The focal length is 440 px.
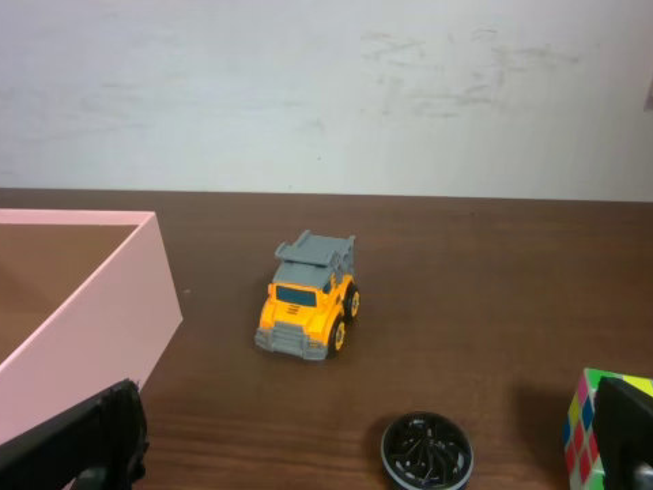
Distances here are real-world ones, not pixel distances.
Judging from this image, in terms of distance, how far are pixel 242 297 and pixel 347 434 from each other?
0.582 ft

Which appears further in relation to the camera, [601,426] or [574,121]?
[574,121]

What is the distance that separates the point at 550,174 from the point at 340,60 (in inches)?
12.72

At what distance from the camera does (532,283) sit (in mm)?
423

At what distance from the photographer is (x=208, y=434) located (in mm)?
290

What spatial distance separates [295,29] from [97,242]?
35.1cm

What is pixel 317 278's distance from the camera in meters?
0.327

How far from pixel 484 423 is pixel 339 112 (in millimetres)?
426

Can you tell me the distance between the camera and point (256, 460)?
0.892ft

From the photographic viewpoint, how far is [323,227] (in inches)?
21.11

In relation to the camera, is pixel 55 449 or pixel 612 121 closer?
pixel 55 449

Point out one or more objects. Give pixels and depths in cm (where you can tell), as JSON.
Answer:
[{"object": "colour cube", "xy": [585, 429]}, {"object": "black round disc", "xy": [427, 453], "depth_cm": 24.1}, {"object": "yellow toy truck", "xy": [309, 309], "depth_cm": 32.7}]

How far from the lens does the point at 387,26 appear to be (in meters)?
0.529

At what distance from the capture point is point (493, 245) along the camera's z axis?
49.0cm

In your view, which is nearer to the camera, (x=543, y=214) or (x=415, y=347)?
(x=415, y=347)

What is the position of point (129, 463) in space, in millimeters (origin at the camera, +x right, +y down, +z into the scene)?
(-40, 44, 92)

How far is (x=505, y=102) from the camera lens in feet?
1.817

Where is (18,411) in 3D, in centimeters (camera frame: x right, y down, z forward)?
(-14.1, 7.6, 21.1)
